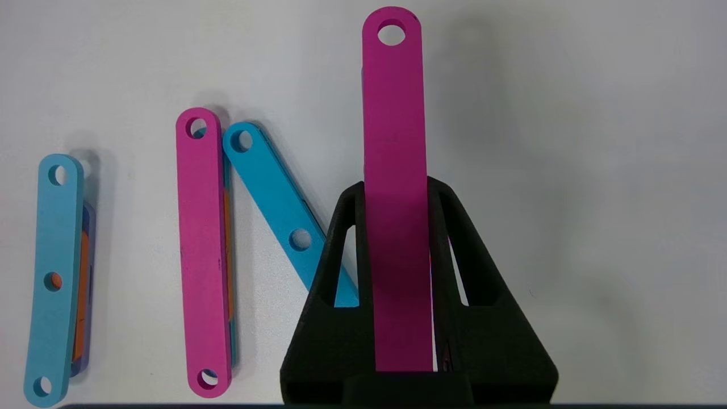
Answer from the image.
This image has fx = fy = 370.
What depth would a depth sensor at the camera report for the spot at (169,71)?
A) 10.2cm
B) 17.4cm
B
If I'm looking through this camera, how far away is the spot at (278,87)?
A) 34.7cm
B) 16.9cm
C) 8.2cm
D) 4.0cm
B
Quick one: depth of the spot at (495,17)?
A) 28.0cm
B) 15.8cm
B
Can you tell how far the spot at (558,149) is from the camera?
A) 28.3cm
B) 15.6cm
B
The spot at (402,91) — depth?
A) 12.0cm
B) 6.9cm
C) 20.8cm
A
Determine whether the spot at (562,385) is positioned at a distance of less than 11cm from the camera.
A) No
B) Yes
A
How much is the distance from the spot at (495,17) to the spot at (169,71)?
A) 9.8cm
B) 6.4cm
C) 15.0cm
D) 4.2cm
C
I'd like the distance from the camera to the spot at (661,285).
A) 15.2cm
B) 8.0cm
A
